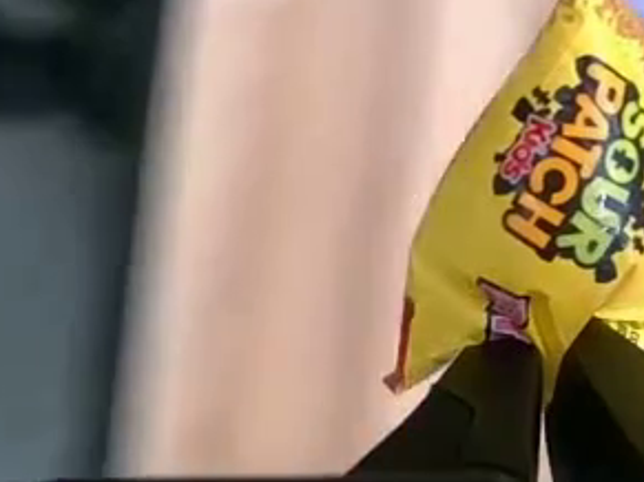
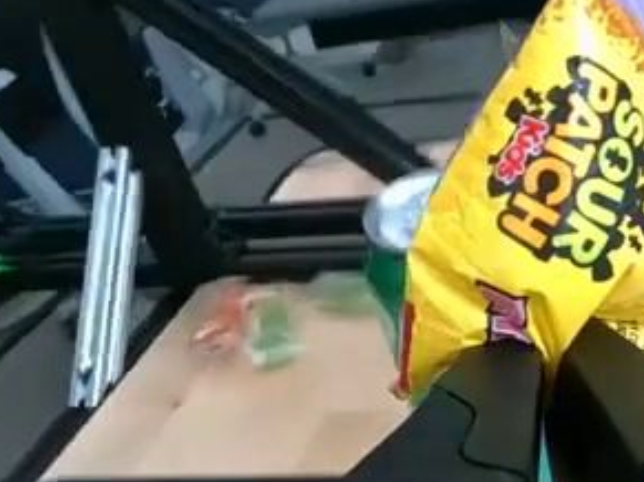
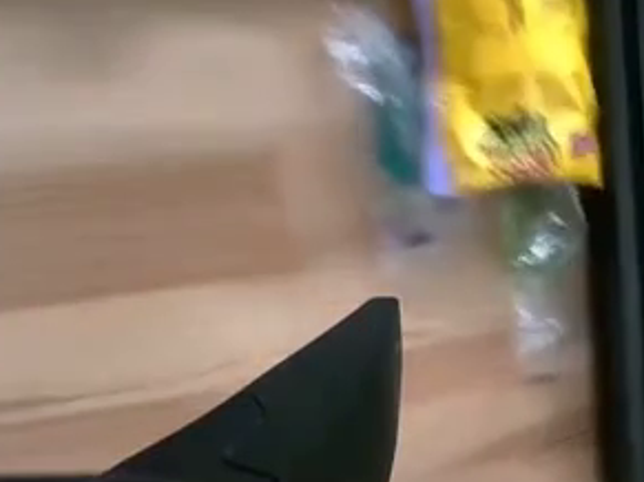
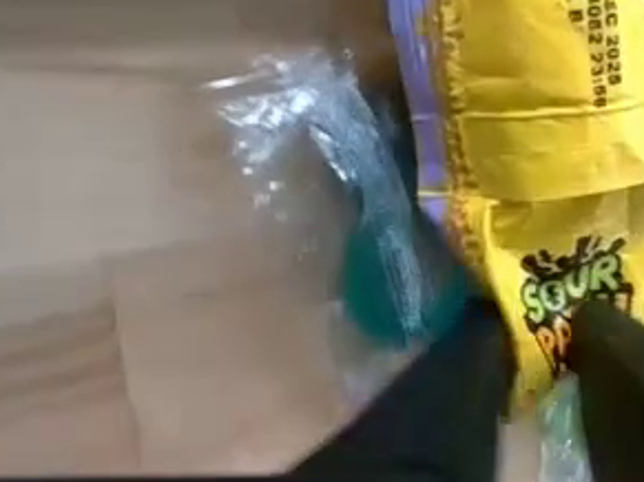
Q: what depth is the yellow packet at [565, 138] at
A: 9.2 cm
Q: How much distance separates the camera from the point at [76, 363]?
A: 11.3 cm
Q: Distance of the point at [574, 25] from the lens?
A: 8.9 cm
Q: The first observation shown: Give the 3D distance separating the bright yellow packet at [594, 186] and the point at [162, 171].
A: 23.3 cm
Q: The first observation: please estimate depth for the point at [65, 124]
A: 31.0 cm
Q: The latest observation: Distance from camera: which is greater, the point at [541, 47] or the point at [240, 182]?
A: the point at [240, 182]
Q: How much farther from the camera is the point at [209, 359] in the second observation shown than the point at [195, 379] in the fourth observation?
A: 32.6 cm
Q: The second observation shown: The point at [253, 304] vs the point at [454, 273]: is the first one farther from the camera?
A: yes
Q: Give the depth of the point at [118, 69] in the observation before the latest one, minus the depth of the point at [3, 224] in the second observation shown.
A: -44.7 cm
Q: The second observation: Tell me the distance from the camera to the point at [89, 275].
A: 46.4 cm
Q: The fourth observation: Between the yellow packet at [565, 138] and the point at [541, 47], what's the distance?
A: 1.3 cm
